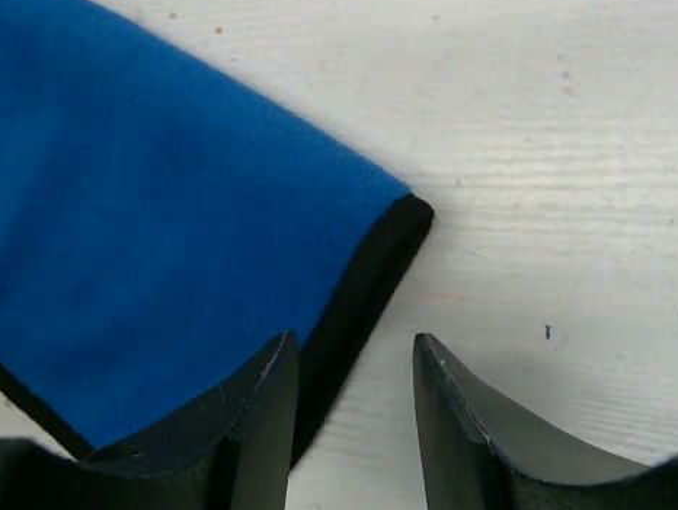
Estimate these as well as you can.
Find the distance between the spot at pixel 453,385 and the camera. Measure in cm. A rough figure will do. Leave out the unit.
10

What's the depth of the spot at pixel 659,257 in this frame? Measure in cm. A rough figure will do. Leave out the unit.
16

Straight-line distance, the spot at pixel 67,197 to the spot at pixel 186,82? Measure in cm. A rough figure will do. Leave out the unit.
6

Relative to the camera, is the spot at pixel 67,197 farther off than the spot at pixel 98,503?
Yep

